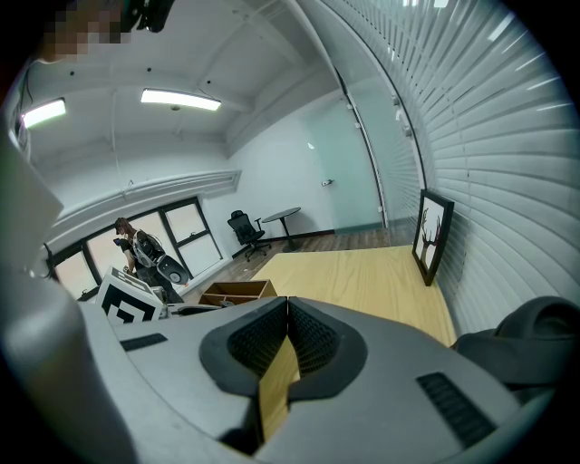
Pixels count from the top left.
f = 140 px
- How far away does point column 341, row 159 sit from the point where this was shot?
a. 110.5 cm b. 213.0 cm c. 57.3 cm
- b.
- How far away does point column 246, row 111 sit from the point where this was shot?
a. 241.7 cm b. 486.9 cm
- a.
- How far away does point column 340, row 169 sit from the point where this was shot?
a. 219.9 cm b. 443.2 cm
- a.
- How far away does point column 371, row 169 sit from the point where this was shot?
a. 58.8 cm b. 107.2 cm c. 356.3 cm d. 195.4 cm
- d.
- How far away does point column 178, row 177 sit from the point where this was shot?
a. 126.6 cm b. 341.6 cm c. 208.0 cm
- c.
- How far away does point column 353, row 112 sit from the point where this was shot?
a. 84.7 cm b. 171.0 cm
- b.
